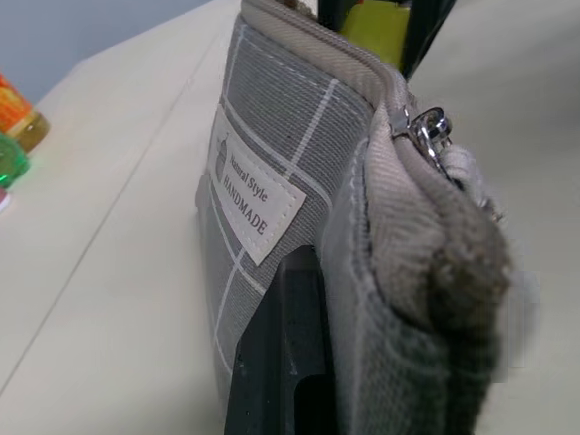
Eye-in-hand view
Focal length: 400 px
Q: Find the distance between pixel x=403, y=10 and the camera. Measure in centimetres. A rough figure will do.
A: 13 cm
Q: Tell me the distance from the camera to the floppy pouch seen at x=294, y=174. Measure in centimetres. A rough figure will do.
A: 11 cm
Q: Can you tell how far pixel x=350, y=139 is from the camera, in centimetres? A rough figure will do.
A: 9 cm
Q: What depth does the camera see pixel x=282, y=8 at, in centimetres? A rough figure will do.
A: 12 cm
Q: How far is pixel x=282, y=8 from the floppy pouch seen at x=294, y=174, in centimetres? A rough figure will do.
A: 6 cm
